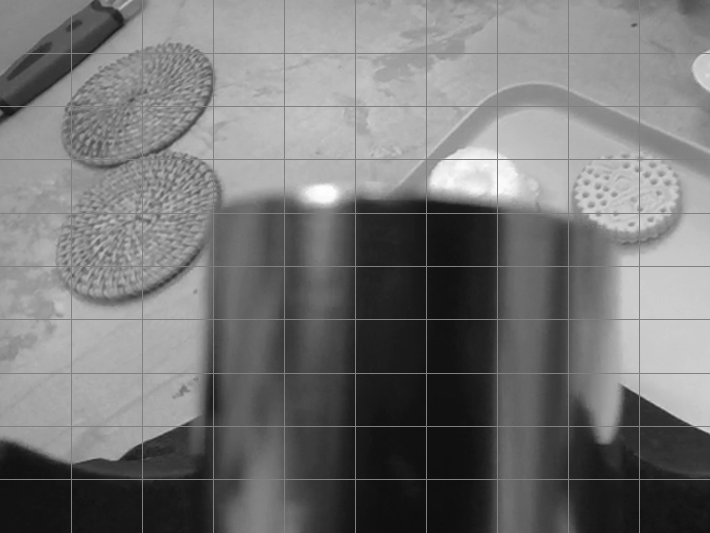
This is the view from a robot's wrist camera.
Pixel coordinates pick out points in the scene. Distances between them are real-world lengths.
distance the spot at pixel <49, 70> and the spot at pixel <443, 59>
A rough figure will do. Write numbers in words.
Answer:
Two hundred eighty-nine millimetres.
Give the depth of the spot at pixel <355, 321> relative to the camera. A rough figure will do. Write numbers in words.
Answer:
Sixty-seven millimetres.
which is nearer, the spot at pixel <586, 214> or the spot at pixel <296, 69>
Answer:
The spot at pixel <586, 214>.
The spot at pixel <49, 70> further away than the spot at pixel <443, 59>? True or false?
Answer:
True.
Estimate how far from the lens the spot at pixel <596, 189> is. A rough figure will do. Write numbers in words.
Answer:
Two hundred sixty-six millimetres.
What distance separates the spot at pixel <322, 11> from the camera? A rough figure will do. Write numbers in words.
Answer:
Four hundred twenty-three millimetres.
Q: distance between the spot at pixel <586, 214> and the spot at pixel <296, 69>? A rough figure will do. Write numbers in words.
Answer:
Two hundred twenty millimetres.
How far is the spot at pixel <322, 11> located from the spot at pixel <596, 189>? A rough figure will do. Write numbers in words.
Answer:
Two hundred forty-seven millimetres.
